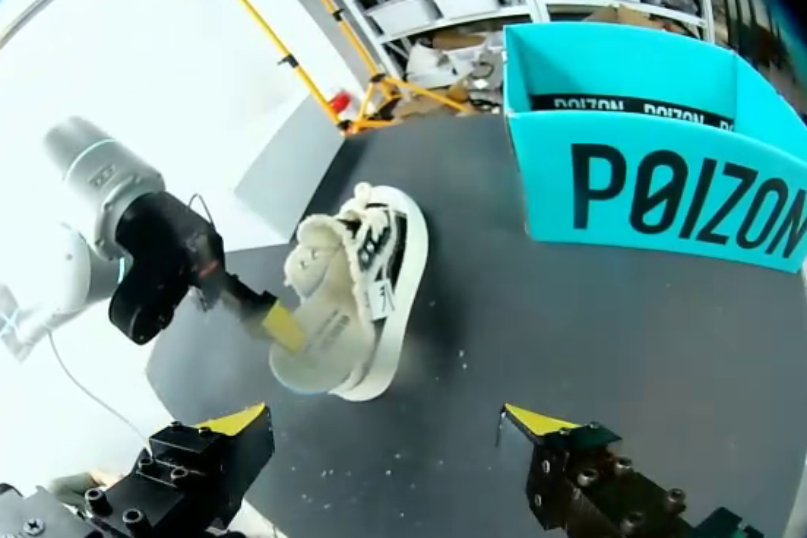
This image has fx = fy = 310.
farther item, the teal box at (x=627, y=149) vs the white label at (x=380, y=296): The white label.
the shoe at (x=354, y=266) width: 12.9 cm.
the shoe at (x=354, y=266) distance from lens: 26.5 cm.
